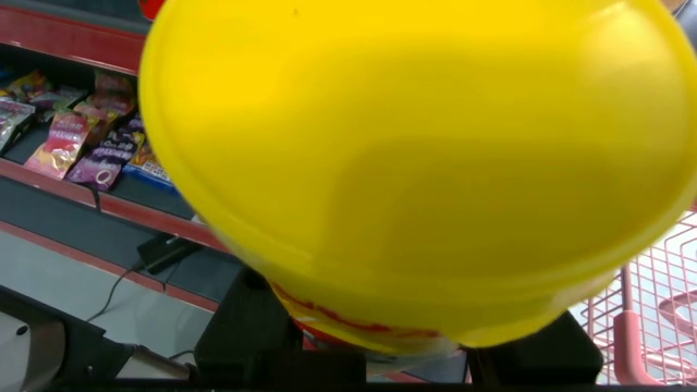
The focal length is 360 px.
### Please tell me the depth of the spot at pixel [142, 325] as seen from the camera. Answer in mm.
Roughly 1088 millimetres.

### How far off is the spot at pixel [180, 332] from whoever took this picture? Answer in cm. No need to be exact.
It's 107 centimetres away.

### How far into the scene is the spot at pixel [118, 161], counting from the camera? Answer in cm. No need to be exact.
Looks like 78 centimetres.

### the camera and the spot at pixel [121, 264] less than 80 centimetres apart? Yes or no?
no

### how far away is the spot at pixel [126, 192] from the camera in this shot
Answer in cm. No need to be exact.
I'd estimate 75 centimetres.

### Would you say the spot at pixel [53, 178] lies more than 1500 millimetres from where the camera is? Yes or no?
no

